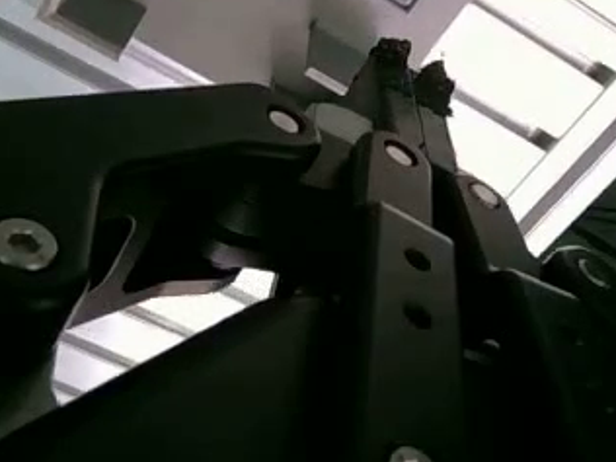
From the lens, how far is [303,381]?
0.079 m

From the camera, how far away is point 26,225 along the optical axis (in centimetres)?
7.8

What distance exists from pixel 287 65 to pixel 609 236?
1151mm

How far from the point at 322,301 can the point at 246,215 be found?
2.5cm

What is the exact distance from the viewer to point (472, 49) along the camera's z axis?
323mm

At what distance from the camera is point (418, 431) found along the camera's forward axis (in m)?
0.070

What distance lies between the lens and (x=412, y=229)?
9.9 cm

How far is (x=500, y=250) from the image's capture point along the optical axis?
0.375ft

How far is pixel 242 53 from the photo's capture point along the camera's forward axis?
322 millimetres

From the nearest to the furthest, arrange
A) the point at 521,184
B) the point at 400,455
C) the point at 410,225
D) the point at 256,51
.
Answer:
1. the point at 400,455
2. the point at 410,225
3. the point at 256,51
4. the point at 521,184

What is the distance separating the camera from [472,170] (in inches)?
14.20

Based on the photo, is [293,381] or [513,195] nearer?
[293,381]

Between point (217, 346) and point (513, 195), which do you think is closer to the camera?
point (217, 346)

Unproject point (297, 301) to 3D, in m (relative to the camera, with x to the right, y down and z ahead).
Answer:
(-0.001, 0.008, 0.090)

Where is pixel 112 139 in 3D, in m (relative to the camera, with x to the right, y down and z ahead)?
(-0.024, -0.011, 0.094)

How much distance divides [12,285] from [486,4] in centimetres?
27.8

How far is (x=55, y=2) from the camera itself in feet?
0.886

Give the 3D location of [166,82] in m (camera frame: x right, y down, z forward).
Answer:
(-0.062, -0.066, 0.340)

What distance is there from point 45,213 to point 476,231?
0.063 m

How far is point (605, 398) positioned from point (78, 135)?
6.7cm

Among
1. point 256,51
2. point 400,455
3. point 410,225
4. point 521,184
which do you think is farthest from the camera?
point 521,184

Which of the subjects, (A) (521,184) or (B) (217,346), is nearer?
(B) (217,346)
